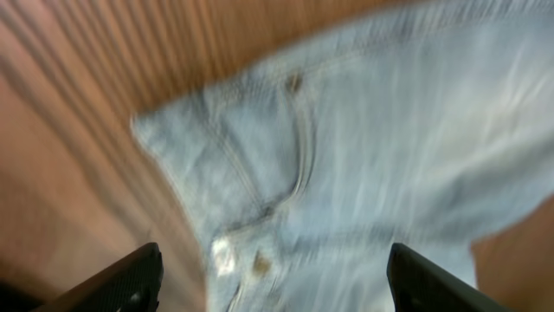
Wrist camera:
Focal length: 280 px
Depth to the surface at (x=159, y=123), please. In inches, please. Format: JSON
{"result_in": 6.7}
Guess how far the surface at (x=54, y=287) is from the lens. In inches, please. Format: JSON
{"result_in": 9.3}
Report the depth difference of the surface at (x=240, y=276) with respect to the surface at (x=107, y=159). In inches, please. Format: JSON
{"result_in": 4.7}
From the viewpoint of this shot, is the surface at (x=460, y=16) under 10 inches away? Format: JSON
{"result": true}
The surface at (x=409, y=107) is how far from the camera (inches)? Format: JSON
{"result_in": 8.4}
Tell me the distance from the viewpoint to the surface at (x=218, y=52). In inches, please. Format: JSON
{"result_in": 6.1}
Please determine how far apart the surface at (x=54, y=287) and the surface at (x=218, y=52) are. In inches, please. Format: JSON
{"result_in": 9.6}
